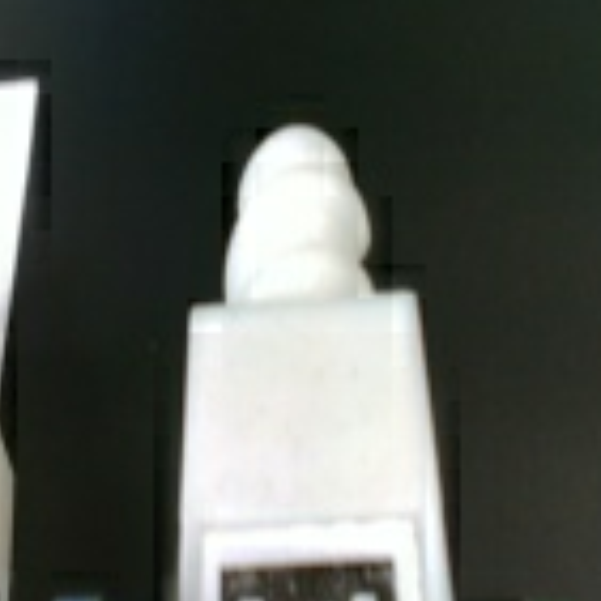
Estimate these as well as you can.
Q: Distance of the surface at x=441, y=419 from the lens?
A: It's about 18.5 centimetres away.
Q: depth from camera for the surface at x=185, y=138
A: Roughly 22.4 centimetres from the viewpoint.
Q: Along the viewing direction, how far away is the surface at x=496, y=168?
A: 22.2 centimetres.
Q: Determine the additional camera distance of the surface at x=78, y=108 over the surface at x=590, y=530.
A: 5.3 centimetres behind.
Q: camera to the surface at x=594, y=189 distance pls
A: The surface at x=594, y=189 sits about 21.9 centimetres away.
Q: If you stretched a string from the surface at x=590, y=530 straight to the surface at x=441, y=419, how long would it be?
A: 3.9 centimetres
